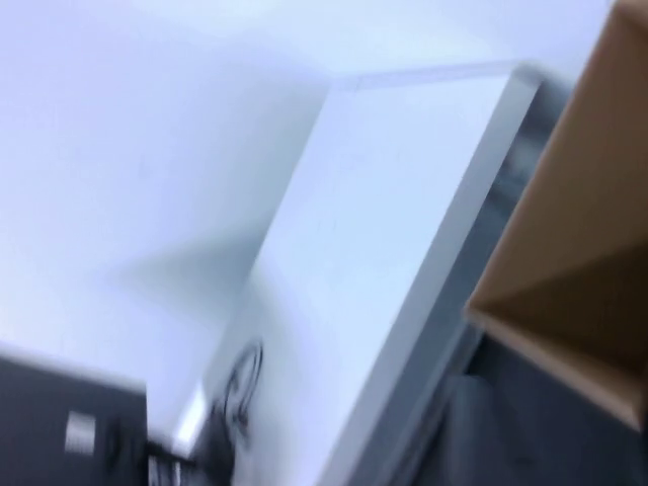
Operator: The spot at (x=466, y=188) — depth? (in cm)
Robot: 60.6
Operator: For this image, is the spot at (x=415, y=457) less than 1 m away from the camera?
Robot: Yes.
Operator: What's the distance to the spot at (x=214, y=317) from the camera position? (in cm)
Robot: 105.8
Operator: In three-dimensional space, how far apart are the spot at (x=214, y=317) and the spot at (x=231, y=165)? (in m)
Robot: 0.268
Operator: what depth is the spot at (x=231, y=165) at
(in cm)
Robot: 96.8
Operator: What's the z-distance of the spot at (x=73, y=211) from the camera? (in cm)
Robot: 93.9
